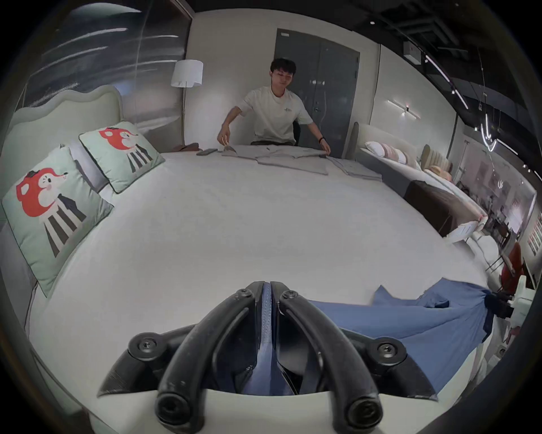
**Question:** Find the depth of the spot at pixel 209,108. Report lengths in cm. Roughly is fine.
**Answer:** about 191cm

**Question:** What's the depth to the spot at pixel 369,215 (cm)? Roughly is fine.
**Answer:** about 53cm

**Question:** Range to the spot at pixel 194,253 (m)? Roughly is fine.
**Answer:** about 0.32m

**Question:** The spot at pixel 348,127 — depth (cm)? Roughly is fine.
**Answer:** about 236cm

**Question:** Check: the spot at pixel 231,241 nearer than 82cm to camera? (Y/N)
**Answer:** Y

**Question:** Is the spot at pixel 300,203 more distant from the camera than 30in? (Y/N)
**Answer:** N

